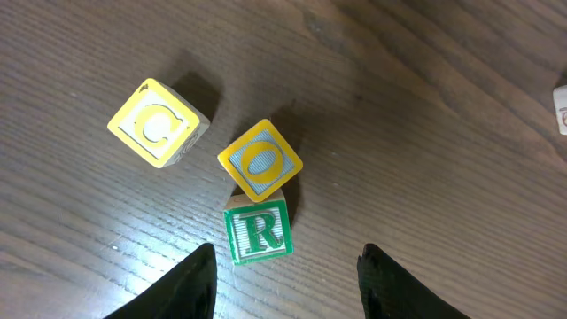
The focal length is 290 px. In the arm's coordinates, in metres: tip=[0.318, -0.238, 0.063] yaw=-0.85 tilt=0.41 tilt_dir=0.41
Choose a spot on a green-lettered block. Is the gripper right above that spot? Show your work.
Green-lettered block: pixel (259, 230)
Where the gripper would land: (271, 225)
Gap right in the image ≈ -0.006 m
Gap up in the image ≈ -0.003 m
Image right, in the arm's axes = (cos(yaw), sin(yaw)) = (cos(-0.85), sin(-0.85)) = (0.660, -0.751)
Image up, in the arm's axes = (-sin(yaw), cos(yaw)) = (0.751, 0.660)
Move = gap right · image right + gap up · image up = -0.006 · (0.660, -0.751) + (-0.003) · (0.751, 0.660) = (-0.006, 0.003) m
New position = tip + move = (0.318, -0.238) + (-0.006, 0.003) = (0.312, -0.235) m
Distance to move = √((-0.006)² + 0.003²) = 0.007 m
Lined up (within 0.02 m)? 0.007 < 0.02, so yes
